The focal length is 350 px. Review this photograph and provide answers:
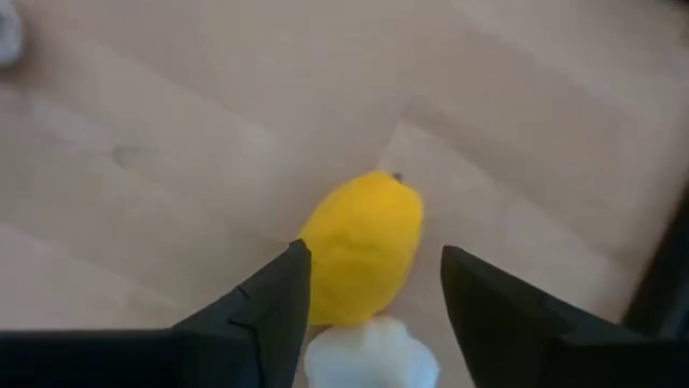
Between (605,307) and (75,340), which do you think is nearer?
(75,340)

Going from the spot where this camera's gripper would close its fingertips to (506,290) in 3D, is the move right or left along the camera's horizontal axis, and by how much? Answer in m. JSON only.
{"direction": "right", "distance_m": 0.024}

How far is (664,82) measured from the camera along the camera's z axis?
18.4 centimetres

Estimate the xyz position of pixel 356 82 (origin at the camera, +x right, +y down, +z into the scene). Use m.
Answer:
(0.005, -0.055, 0.170)

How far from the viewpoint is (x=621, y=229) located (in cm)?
18.3

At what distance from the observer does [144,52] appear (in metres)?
0.162

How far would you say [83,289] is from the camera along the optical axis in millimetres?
161

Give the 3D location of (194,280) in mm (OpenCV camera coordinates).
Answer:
(-72, 41, 165)

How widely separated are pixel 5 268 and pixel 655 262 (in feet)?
1.054

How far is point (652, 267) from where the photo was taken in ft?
0.603

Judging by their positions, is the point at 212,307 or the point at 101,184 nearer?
the point at 212,307

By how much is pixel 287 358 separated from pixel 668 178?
0.716 feet

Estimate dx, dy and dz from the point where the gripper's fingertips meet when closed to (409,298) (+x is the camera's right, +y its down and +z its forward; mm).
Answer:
(21, 33, 65)

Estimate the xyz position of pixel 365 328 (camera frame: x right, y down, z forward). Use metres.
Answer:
(0.008, 0.057, 0.150)

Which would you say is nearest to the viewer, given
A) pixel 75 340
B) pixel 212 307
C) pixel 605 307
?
pixel 75 340

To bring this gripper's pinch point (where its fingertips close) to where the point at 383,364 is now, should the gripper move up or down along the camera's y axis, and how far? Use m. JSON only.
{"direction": "down", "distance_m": 0.048}

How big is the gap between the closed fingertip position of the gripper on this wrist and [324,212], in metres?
0.038

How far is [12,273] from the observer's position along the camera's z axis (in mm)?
158

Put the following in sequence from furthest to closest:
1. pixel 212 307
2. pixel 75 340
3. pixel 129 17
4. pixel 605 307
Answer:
pixel 605 307 > pixel 129 17 > pixel 212 307 > pixel 75 340

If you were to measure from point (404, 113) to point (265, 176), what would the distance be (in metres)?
0.074

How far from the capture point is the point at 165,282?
16.4 centimetres

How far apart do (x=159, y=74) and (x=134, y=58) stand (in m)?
0.014

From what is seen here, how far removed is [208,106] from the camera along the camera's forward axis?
16.5 cm

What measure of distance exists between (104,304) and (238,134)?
10.1cm

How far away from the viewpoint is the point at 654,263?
184 mm

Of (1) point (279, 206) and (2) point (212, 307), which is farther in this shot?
(1) point (279, 206)

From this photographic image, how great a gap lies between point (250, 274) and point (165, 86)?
0.097 meters
